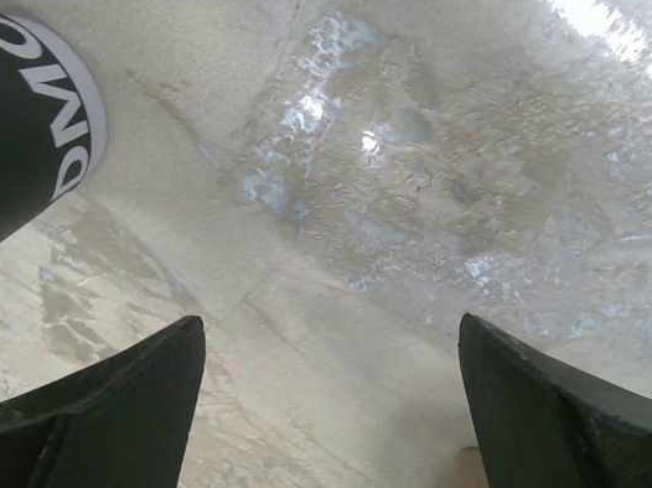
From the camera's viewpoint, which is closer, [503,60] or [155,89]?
[503,60]

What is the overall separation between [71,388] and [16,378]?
0.765 ft

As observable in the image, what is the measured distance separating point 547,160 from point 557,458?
0.098 meters

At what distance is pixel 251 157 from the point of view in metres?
0.176

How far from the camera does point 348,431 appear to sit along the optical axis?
0.229 metres

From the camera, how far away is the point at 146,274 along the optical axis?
21.4 centimetres

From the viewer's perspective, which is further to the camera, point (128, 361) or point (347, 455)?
point (347, 455)

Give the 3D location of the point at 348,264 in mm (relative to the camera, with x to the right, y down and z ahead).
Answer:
(9, 8, 186)

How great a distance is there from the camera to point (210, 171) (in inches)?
7.17

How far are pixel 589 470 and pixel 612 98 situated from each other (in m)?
0.110

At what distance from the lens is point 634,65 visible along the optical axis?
5.27 inches

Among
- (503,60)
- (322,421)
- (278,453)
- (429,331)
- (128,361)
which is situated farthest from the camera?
(278,453)

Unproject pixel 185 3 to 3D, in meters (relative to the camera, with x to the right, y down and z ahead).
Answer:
(-0.044, -0.076, 0.157)

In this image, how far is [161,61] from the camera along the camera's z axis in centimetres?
16.7

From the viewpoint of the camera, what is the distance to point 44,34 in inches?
6.60

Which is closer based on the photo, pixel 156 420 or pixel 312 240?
pixel 156 420

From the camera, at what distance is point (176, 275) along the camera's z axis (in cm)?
21.0

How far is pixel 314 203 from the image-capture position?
0.178 m

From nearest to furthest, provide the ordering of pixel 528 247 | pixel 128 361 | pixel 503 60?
1. pixel 128 361
2. pixel 503 60
3. pixel 528 247

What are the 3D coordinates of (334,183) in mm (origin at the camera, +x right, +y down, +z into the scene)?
(3, -21, 172)

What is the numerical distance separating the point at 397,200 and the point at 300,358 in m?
0.088

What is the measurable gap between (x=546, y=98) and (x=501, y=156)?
0.021 meters

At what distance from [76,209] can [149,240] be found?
0.034 metres
